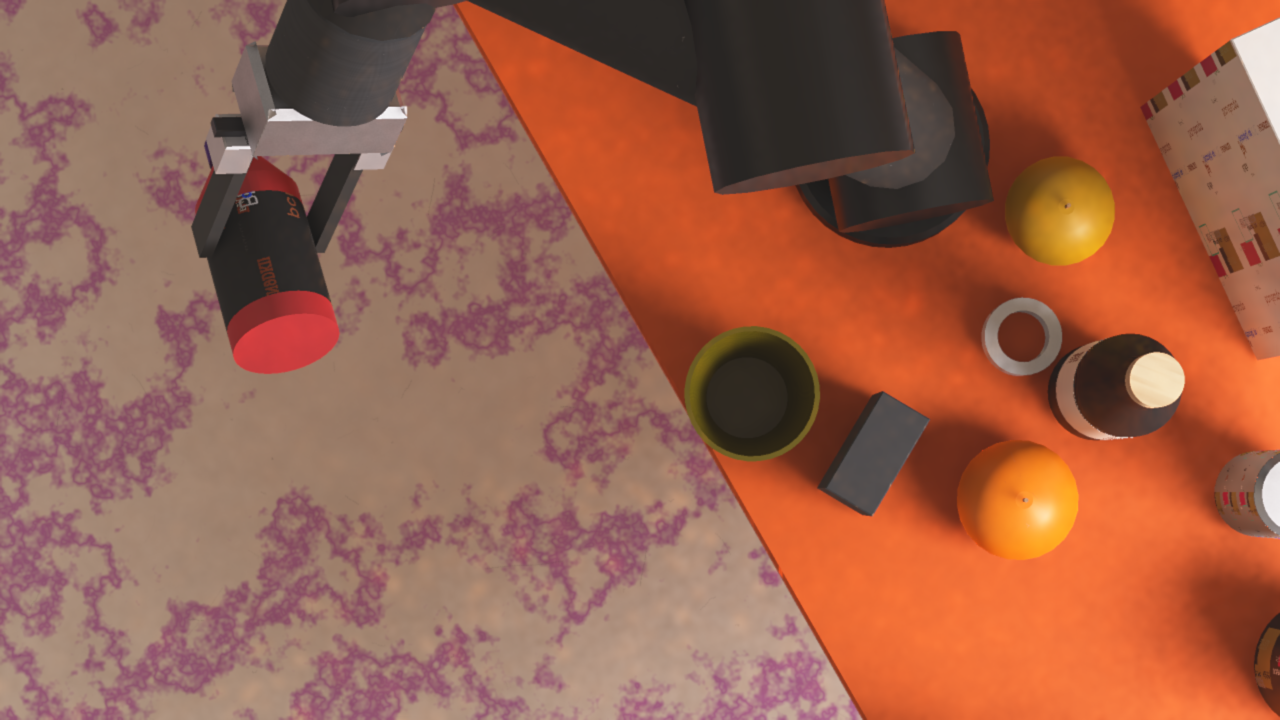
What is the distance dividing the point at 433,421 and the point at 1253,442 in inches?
42.07

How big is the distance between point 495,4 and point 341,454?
4.641 feet

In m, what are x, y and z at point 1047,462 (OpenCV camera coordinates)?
(0.246, 0.062, 1.909)

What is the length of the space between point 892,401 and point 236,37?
1.173 m

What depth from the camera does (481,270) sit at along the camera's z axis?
2.878 metres

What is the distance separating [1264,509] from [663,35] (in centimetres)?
57.7

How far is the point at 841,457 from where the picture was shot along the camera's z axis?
6.228 ft

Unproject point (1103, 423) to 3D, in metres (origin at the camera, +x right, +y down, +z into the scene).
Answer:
(0.267, 0.037, 1.824)

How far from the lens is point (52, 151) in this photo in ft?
9.453

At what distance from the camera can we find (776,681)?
2863 mm

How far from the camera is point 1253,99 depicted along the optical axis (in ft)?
5.527

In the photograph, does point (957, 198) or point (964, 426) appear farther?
point (964, 426)

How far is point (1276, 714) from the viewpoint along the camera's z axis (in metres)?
1.961

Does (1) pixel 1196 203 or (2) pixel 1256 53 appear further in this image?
(1) pixel 1196 203

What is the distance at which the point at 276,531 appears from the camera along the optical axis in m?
2.868

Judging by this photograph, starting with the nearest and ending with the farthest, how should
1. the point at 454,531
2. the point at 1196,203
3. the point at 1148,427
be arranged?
the point at 1148,427
the point at 1196,203
the point at 454,531

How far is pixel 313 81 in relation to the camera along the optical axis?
5.259 feet

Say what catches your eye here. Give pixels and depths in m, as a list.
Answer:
- bottle [1116, 388]: 1.784 m
